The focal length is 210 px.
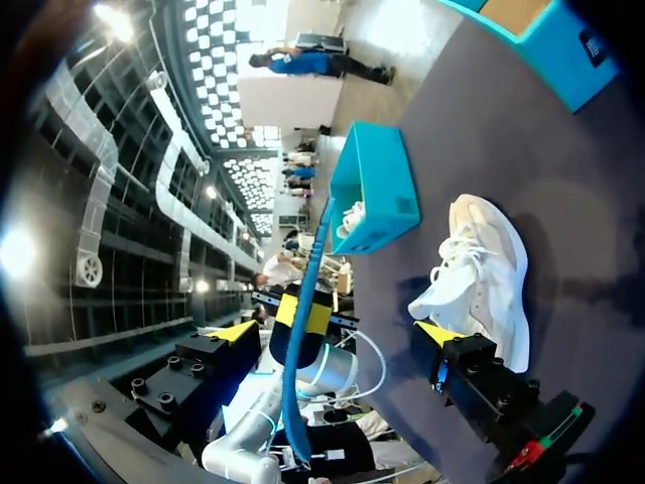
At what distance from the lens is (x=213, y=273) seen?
6.406 metres

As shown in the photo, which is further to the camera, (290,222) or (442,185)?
(290,222)

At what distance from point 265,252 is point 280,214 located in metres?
1.473

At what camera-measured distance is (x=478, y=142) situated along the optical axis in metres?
0.272

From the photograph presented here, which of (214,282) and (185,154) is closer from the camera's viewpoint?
(185,154)

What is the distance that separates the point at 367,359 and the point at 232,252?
7.338 m

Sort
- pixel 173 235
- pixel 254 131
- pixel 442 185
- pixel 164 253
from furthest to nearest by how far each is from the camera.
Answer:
1. pixel 254 131
2. pixel 173 235
3. pixel 164 253
4. pixel 442 185

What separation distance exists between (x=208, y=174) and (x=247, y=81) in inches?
140.66

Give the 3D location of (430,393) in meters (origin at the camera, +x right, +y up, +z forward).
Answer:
(0.218, -0.337, 0.370)

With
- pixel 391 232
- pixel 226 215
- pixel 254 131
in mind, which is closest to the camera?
pixel 391 232

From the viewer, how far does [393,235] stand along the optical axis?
56.4cm

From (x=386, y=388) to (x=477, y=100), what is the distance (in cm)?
81.9

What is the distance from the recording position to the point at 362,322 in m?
0.870

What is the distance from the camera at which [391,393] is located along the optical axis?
55.2 centimetres

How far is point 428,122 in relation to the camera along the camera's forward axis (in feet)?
1.314

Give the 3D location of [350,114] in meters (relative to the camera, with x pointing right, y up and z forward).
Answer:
(0.277, 2.736, 3.735)

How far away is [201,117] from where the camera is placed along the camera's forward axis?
462.2cm

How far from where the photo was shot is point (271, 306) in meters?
0.248

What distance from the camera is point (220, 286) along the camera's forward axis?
6667mm

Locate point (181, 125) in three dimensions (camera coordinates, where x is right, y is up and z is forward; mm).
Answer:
(-4445, 3512, 4104)

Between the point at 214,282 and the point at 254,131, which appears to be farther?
the point at 214,282

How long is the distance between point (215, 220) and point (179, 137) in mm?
3233

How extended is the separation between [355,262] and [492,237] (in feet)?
2.533
